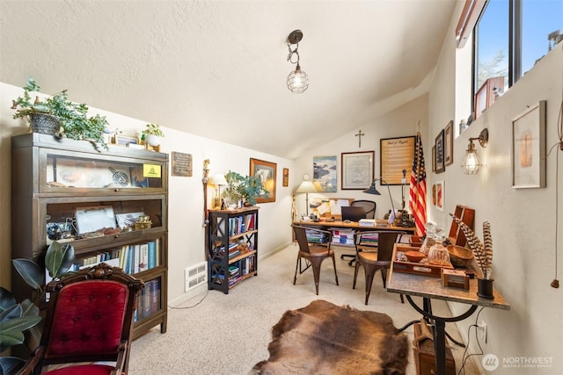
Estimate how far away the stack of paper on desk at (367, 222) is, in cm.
353.3
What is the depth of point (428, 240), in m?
1.749
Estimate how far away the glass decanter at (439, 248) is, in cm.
153.4
